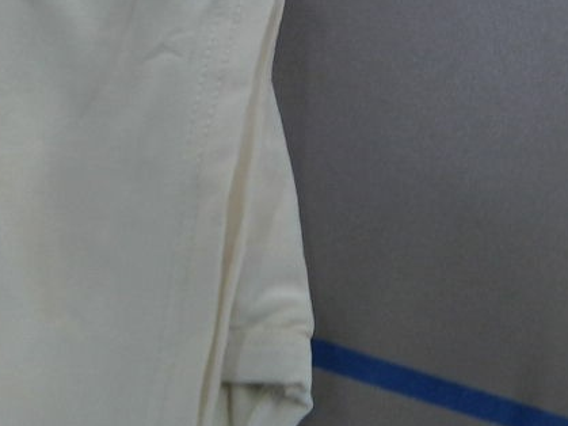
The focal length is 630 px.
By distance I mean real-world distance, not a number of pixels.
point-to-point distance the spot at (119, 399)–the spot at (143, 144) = 8.9 cm
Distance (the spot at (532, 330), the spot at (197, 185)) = 13.4 cm
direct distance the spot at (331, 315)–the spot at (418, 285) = 3.4 cm
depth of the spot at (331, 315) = 23.1 cm
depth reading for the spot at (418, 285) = 23.2 cm
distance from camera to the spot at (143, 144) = 23.0 cm
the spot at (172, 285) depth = 22.4 cm
